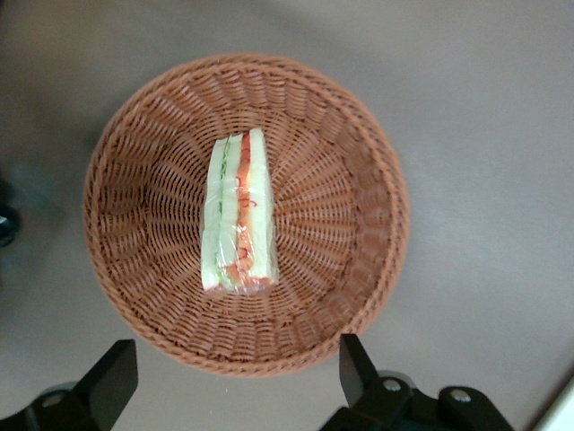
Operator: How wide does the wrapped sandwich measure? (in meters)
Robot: 0.052 m.
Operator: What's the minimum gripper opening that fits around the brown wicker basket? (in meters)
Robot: 0.291 m.
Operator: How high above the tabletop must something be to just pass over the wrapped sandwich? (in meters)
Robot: 0.130 m.
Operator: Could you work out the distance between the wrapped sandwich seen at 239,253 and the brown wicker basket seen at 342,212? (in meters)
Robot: 0.141 m.
